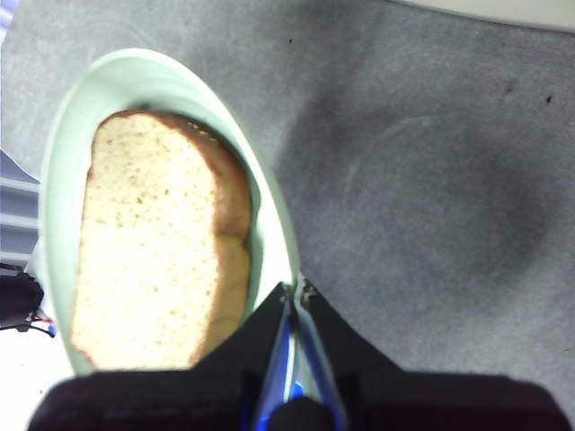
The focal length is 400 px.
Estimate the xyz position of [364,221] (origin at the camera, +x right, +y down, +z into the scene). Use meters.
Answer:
(0.052, 0.005, 0.299)

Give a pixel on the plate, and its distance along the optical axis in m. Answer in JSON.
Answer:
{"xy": [54, 180], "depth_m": 0.223}

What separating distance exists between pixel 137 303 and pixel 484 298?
0.204 metres

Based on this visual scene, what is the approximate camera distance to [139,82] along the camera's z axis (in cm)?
18.3

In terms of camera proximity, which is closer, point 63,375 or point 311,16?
point 311,16

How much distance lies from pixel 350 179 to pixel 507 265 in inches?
4.78

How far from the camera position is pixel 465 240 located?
0.267 m

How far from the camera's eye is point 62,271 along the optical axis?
22.6 cm

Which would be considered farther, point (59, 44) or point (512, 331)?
point (59, 44)

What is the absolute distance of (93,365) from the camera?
0.669 ft

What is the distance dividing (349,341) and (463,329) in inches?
7.81

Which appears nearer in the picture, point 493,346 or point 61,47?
point 493,346

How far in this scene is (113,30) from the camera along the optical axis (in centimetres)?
50.8

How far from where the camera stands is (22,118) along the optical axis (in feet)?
1.921

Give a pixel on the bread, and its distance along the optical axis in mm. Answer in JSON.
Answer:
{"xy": [148, 243], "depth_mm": 177}

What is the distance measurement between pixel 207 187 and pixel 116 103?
0.079 metres

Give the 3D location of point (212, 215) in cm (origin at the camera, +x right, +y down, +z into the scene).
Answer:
(-3.2, 0.0, 15.9)

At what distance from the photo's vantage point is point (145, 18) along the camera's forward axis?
480mm

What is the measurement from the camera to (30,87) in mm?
588
